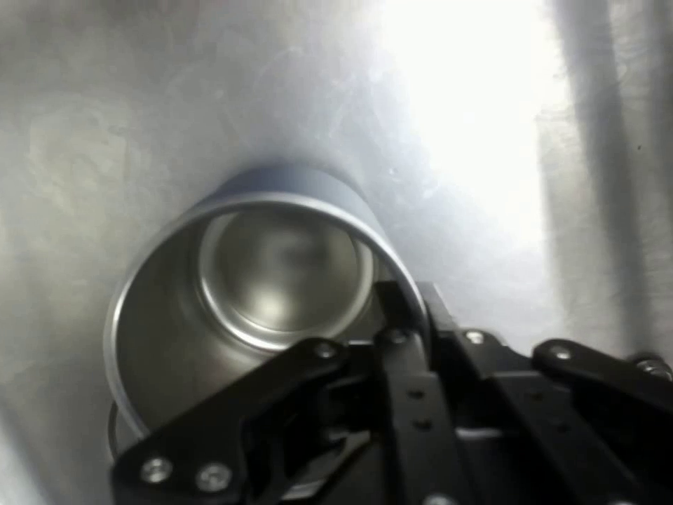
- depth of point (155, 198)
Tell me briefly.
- About 23.5 centimetres from the camera.
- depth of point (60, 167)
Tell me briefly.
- About 23.0 centimetres from the camera.
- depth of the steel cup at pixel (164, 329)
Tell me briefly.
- About 18.2 centimetres from the camera.
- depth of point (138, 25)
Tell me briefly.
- About 21.5 centimetres from the camera.
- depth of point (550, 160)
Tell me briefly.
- About 23.5 centimetres from the camera.
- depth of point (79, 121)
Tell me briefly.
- About 22.5 centimetres from the camera.
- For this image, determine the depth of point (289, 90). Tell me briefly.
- 22.4 centimetres, roughly.
